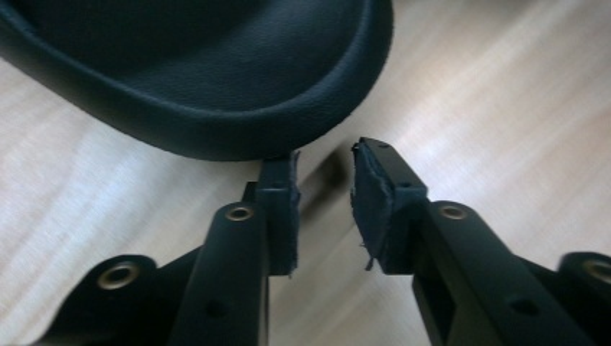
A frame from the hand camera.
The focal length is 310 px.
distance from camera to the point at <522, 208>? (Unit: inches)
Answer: 4.5 inches
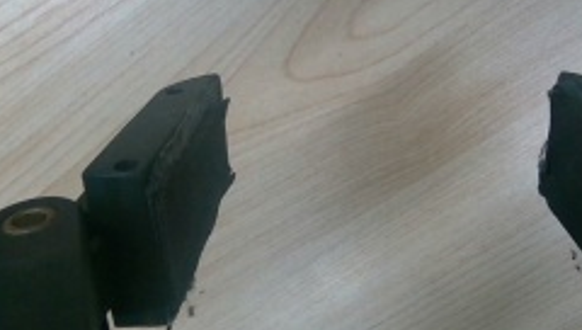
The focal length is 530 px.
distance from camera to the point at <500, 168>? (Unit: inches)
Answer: 5.9 inches
